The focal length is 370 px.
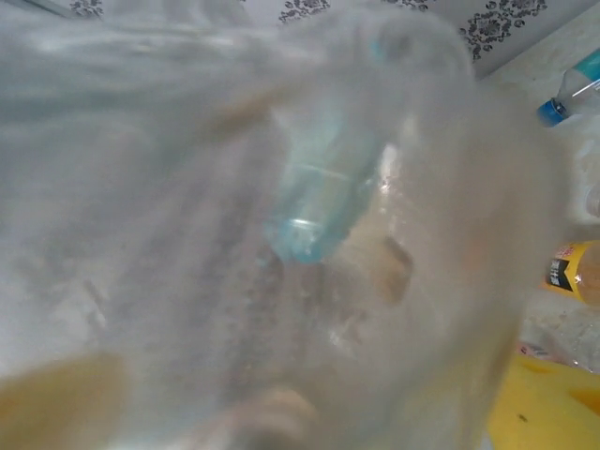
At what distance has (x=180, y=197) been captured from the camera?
0.867 feet

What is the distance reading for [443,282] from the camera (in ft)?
0.882

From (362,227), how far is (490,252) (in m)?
0.113

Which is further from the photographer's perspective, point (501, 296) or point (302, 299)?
point (501, 296)

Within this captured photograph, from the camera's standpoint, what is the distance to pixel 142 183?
26.6cm

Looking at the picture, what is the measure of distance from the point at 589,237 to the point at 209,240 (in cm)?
40.2

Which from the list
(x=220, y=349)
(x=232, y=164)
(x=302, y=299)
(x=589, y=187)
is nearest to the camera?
(x=220, y=349)

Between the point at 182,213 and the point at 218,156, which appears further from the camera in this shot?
the point at 218,156

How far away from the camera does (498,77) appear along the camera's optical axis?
0.625 m

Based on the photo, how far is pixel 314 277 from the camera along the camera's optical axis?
25.0 cm

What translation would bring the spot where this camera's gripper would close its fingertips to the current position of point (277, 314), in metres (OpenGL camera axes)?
(-0.015, -0.018, -0.138)

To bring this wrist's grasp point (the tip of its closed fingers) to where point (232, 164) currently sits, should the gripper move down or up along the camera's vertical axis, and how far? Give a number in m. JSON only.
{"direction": "up", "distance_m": 0.084}

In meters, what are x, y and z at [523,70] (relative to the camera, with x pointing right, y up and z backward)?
(0.350, 0.248, -0.572)

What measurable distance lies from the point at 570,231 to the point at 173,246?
42.9 centimetres

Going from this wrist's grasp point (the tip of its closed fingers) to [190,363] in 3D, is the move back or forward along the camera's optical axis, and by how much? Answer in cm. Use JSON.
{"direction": "forward", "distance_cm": 11.4}

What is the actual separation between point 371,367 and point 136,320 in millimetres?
143

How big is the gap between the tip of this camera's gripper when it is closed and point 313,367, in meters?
0.130

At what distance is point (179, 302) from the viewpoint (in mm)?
226

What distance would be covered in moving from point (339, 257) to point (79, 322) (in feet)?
0.552

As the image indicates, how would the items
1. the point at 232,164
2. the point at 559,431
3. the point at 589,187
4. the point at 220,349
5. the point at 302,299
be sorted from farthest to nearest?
the point at 589,187, the point at 232,164, the point at 302,299, the point at 220,349, the point at 559,431

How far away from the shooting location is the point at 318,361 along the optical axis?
218mm

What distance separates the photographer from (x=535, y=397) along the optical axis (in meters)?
0.070

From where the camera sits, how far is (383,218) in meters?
0.280

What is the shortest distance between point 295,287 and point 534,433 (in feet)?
0.588

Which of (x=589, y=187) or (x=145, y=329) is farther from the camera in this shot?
(x=589, y=187)

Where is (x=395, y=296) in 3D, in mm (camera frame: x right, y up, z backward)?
(65, -46, -253)

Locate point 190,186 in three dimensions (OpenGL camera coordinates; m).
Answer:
(-0.080, 0.031, -0.270)
